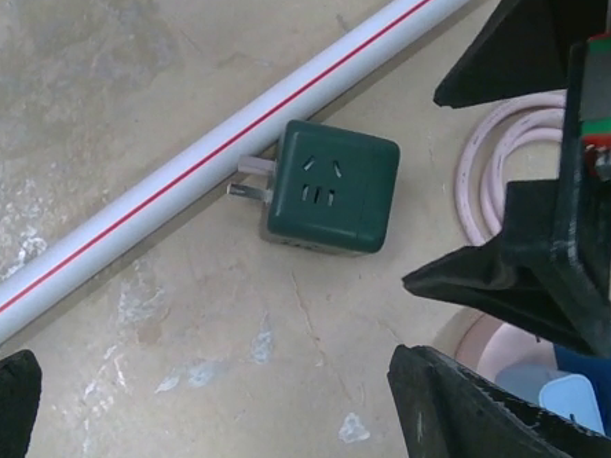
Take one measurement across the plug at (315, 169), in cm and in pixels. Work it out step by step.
Physical span ≈ 5.9 cm
Opposite edges: (300, 247), (324, 125)
Span in pixels = √((324 − 300)² + (247 − 125)²) = 124 px
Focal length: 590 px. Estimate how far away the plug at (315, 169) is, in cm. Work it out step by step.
Distance from the camera = focal length × physical span ÷ span in pixels = 590 × 5.9 ÷ 124 = 28.1 cm
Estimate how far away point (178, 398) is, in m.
0.33
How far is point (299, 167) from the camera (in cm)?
28.0
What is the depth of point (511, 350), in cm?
31.3
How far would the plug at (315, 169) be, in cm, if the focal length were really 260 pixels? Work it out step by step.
Distance from the camera = focal length × physical span ÷ span in pixels = 260 × 5.9 ÷ 124 = 12.4 cm
